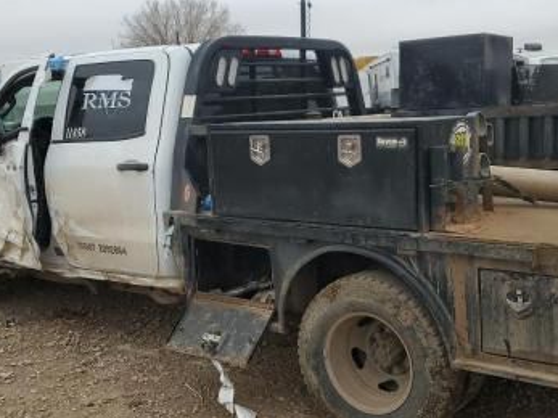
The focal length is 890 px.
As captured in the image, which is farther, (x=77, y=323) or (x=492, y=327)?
(x=77, y=323)

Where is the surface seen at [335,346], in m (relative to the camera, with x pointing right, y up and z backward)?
(0.28, -0.67, -4.32)

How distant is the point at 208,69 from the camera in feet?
17.1

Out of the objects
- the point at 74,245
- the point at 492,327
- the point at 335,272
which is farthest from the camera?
the point at 74,245

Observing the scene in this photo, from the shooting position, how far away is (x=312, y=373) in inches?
172

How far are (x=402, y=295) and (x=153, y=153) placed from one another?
1843 mm

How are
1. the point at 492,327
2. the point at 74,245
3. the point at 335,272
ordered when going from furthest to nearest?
the point at 74,245 → the point at 335,272 → the point at 492,327

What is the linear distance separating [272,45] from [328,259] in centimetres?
182

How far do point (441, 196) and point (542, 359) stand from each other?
800 mm

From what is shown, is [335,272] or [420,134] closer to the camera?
[420,134]

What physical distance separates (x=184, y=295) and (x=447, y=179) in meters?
2.04

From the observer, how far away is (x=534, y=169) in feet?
15.3

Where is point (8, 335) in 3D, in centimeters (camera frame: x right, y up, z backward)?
(-190, -89, -628)

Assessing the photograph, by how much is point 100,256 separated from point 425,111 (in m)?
2.18

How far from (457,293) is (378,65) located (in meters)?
19.3

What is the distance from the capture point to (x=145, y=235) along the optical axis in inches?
206

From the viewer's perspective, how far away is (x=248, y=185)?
14.8ft

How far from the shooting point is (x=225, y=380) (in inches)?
186

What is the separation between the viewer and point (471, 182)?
3.88 meters

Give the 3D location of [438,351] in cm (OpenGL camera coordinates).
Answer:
(70, -63, -387)

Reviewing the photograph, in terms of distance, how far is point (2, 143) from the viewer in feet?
19.7

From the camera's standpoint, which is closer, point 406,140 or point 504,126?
point 406,140

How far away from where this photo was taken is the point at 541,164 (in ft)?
16.7
